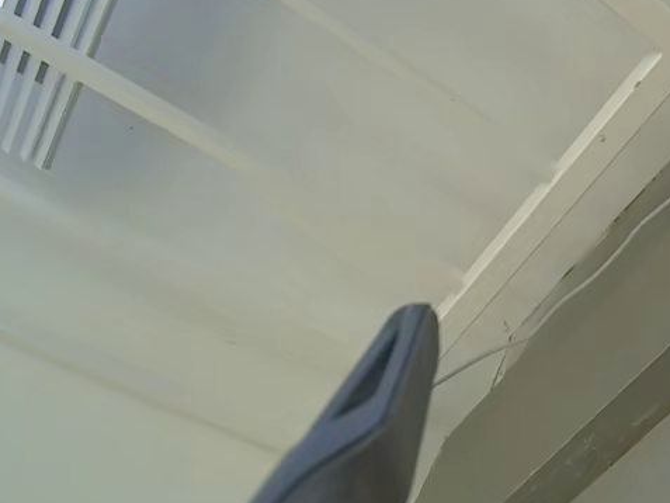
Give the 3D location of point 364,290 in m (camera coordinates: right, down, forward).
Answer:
(0.049, 0.065, 1.162)

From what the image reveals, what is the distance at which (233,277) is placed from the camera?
3.682ft

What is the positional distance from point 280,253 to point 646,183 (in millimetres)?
577

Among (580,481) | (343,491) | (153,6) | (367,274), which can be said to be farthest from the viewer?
(367,274)

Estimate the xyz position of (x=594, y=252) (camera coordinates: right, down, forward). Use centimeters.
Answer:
(38.3, 0.1, 98.5)

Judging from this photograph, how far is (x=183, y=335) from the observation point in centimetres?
110.1

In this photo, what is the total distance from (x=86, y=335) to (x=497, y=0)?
28.46 inches

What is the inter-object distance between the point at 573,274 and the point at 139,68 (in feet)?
2.231

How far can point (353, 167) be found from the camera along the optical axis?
1082mm

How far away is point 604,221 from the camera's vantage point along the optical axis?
100.7 cm

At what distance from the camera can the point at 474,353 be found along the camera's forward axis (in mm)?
1129

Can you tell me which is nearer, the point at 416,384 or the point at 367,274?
the point at 416,384

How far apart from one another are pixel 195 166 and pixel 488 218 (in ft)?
1.422

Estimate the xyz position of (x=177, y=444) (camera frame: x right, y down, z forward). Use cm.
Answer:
(-21.5, 27.8, 108.0)

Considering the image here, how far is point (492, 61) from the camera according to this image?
95.1 cm

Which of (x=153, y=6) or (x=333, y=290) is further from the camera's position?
(x=333, y=290)

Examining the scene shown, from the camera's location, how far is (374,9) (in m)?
0.949

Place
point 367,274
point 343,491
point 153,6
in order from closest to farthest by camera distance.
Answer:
point 343,491 → point 153,6 → point 367,274

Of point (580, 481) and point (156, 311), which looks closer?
point (580, 481)

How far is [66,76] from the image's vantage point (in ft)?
2.741

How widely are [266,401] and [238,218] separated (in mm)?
278

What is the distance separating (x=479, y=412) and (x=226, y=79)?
0.616 m

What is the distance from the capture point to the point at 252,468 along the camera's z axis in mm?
1098
